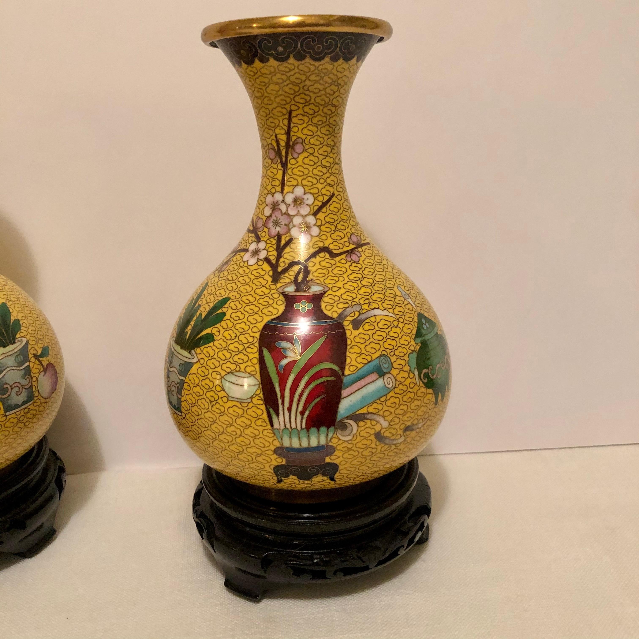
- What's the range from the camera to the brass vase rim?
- approx. 18.9 inches
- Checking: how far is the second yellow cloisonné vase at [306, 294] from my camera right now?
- approx. 20.2 inches
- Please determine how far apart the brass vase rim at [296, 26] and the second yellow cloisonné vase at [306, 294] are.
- approx. 4.9 inches
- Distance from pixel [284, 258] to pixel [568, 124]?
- approx. 9.2 inches
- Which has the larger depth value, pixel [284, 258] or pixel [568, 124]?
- pixel [568, 124]
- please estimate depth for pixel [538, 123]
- approx. 25.7 inches
